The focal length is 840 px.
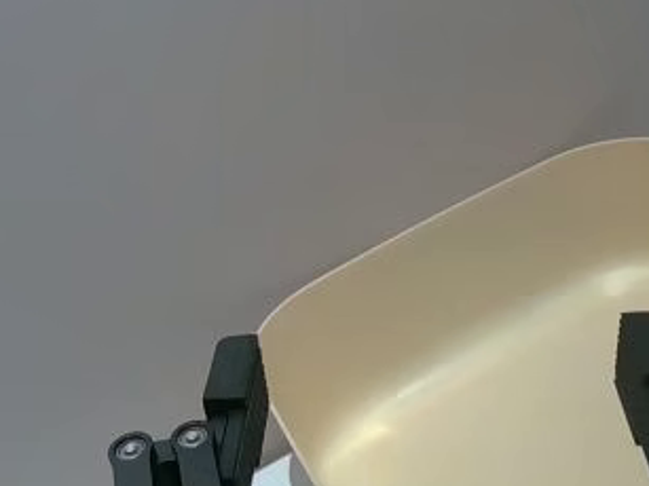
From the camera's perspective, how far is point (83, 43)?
1.115ft

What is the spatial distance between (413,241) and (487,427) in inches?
3.80

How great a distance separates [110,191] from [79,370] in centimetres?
8.3

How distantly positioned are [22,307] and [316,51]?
0.167m

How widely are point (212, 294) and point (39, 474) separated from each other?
0.358 feet

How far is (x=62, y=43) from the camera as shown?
33.7 cm

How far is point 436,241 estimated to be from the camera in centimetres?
42.4

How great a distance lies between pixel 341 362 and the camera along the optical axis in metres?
0.411

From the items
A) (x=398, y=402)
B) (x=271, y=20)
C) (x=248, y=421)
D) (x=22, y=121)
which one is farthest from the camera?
(x=398, y=402)

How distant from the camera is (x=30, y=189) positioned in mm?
350

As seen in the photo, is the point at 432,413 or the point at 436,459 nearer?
the point at 436,459

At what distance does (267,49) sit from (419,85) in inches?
3.12

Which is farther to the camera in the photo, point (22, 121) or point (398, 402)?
point (398, 402)

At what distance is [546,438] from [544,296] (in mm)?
96

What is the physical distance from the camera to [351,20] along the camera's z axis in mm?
378

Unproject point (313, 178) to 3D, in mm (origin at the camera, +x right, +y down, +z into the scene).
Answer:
(-4, -31, 396)

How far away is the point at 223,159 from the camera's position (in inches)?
14.83

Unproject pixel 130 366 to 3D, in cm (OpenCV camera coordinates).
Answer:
(-8.7, 5.5, 39.2)

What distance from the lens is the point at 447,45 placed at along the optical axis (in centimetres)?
39.9

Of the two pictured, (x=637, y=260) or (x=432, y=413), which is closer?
(x=432, y=413)

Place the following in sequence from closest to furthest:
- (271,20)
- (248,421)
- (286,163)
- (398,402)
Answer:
1. (248,421)
2. (271,20)
3. (286,163)
4. (398,402)

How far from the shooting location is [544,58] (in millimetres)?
422

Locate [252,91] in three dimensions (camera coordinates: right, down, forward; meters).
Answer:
(-0.031, -0.067, 0.372)
